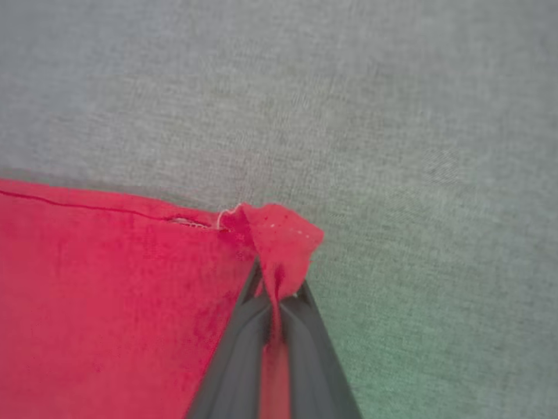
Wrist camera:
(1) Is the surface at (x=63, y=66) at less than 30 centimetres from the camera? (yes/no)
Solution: yes
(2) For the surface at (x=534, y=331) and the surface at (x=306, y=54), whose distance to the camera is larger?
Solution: the surface at (x=306, y=54)
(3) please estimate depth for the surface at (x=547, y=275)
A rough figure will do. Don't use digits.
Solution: twelve centimetres
